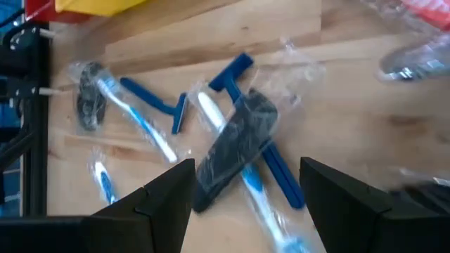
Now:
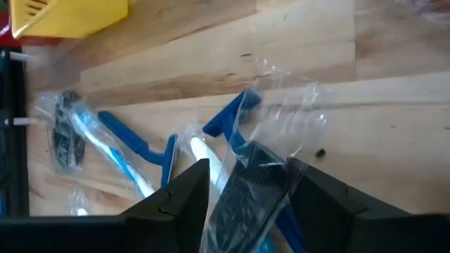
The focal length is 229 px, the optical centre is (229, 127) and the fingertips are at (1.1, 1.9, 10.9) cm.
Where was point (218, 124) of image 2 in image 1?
[221, 81]
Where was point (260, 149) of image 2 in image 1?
[258, 94]
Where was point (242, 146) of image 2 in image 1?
[241, 95]
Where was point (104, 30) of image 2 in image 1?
[129, 10]
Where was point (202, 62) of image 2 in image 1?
[210, 34]
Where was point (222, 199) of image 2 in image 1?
[221, 137]
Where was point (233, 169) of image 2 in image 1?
[232, 115]
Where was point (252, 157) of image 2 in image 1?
[252, 101]
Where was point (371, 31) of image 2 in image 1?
[332, 9]
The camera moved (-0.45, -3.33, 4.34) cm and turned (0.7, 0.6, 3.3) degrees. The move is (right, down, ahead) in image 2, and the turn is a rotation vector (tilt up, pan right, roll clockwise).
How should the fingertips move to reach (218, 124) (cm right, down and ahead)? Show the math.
In image 1: (221, 81)
Lens distortion: small
With the camera's turn undone = (221, 81) rotated by (-0.7, -0.6, -3.3) degrees = (216, 84)
Shift in y = 84 - 124 = -40 px
Pixels from centre = 84 - 127 = -43 px
Depth = (focal length * move down - pixels from centre * move ahead) / shift = (229 * (-3.33) - (-43) * 4.34) / (-40) = (-762.57 - (-186.62)) / (-40) = -575.95 / (-40) = 14.4 cm
Right of the camera = (x - centre x) * depth / focal length = (218 - 229) * 14.4 / 229 = -0.7 cm
Down from the camera = (y - centre y) * depth / focal length = (124 - 127) * 14.4 / 229 = -0.2 cm
Offset = (right, down, depth) - fingertips = (-0.7, -0.2, 14.4) - (1.1, 1.9, 10.9) = (-1.8, -2.1, 3.5) cm
If I closed now, would that point be between the fingertips? no
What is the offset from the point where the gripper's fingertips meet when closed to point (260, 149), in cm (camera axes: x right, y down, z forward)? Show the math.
In image 1: (258, 94)
Lens distortion: small
With the camera's turn undone = (258, 94) rotated by (-0.7, -0.6, -3.3) degrees = (254, 95)
Shift in y = 95 - 149 = -54 px
Pixels from centre = 95 - 127 = -32 px
Depth = (focal length * move down - pixels from centre * move ahead) / shift = (229 * (-3.33) - (-32) * 4.34) / (-54) = (-762.57 - (-138.88)) / (-54) = -623.69 / (-54) = 11.5 cm
Right of the camera = (x - centre x) * depth / focal length = (260 - 229) * 11.5 / 229 = 1.6 cm
Down from the camera = (y - centre y) * depth / focal length = (149 - 127) * 11.5 / 229 = 1.1 cm
Offset = (right, down, depth) - fingertips = (1.6, 1.1, 11.5) - (1.1, 1.9, 10.9) = (0.5, -0.8, 0.6) cm
If I closed now, would that point be between the fingertips? maybe
